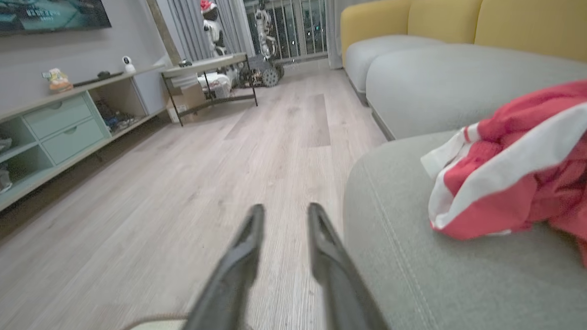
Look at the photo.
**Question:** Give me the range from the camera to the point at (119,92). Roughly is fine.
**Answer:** Roughly 1.97m.

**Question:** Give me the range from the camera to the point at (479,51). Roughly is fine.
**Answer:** Roughly 1.08m.

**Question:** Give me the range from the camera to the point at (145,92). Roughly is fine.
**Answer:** Roughly 2.01m.

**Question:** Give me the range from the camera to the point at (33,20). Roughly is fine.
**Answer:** Roughly 1.50m.

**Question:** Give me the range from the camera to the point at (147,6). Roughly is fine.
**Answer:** Roughly 2.68m.

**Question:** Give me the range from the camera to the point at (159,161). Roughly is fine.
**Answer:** Roughly 1.57m.

